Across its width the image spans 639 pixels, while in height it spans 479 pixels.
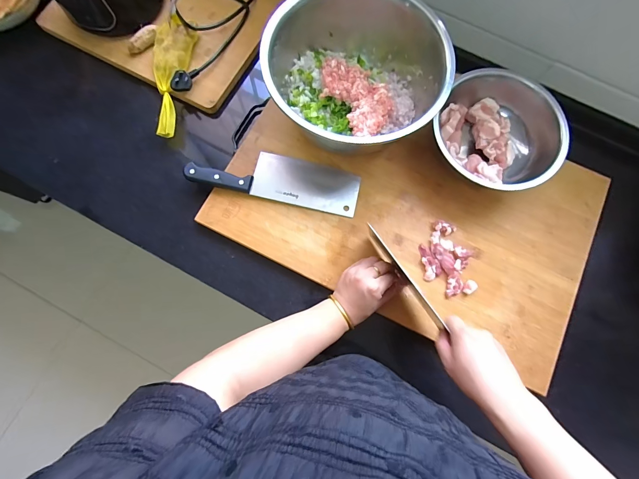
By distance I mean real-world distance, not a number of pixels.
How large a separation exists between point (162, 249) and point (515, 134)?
0.618 metres

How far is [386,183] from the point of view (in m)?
0.496

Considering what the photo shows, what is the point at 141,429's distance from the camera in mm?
184

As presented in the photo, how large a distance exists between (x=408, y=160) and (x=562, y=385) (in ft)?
3.093

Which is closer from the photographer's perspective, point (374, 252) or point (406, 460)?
point (406, 460)

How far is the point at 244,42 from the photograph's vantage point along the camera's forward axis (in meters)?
0.554

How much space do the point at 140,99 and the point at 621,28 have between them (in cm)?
84.1

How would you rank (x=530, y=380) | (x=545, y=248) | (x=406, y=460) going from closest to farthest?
1. (x=406, y=460)
2. (x=530, y=380)
3. (x=545, y=248)

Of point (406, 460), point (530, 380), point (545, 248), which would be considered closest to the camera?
point (406, 460)

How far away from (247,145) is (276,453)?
0.456 metres

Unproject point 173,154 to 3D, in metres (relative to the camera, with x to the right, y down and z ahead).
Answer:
(-0.266, -0.155, 0.536)

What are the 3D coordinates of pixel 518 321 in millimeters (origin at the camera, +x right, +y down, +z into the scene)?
(305, 125, 451)

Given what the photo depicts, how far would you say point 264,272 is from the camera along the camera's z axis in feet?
1.541

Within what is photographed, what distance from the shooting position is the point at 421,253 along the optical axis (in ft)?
1.540

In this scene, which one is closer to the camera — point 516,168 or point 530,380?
point 530,380

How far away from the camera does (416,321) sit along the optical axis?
1.466 ft

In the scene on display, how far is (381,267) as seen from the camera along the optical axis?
414 mm

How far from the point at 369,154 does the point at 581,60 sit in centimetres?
45.0

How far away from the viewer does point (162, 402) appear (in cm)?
21.8

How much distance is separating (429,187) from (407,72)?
206 mm

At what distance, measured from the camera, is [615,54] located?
0.513 m

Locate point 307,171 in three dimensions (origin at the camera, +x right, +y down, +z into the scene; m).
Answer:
(-0.021, -0.115, 0.496)

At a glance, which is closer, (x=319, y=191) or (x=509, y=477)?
(x=509, y=477)
